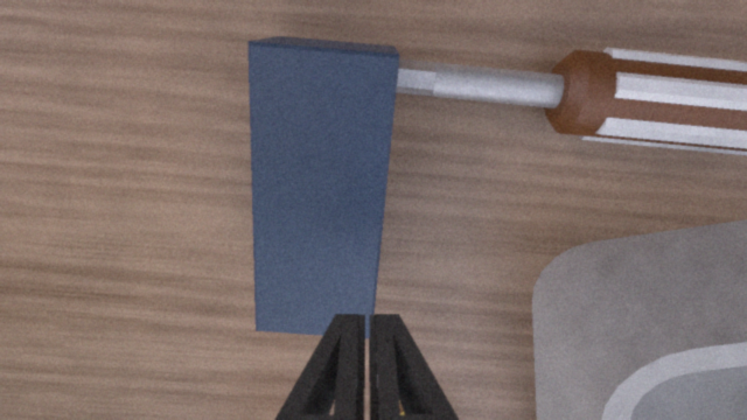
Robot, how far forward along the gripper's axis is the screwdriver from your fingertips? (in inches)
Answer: 1.4 inches.
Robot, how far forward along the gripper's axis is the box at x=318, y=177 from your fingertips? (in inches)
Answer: 0.9 inches.
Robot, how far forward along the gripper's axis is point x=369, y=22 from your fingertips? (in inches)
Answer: 2.3 inches.
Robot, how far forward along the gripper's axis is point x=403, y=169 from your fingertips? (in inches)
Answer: 2.3 inches.
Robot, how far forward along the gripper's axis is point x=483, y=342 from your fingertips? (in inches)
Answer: 2.2 inches.
